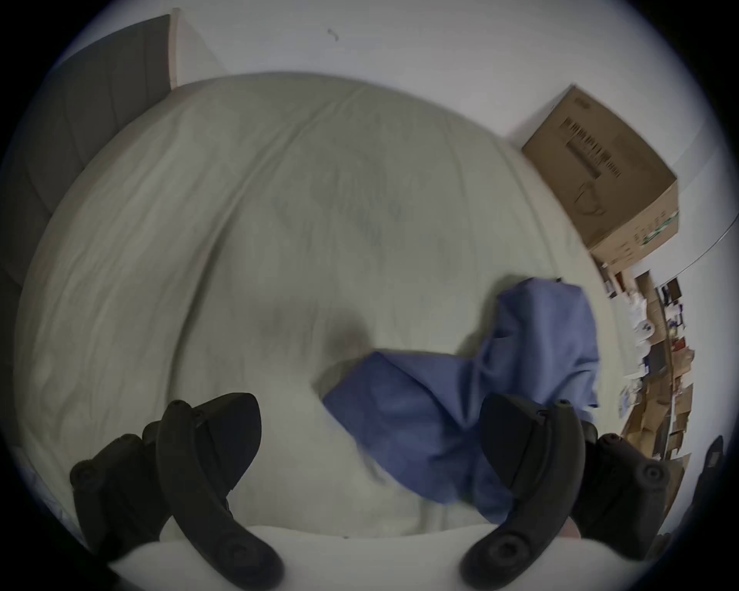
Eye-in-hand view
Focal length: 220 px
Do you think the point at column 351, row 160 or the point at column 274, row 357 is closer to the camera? The point at column 274, row 357.
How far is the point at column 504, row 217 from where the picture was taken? 28.3 centimeters.
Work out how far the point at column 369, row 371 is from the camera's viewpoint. 14.2 centimeters.
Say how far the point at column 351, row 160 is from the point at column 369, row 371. 23.7 centimeters.
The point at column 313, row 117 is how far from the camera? 26.6 centimeters.
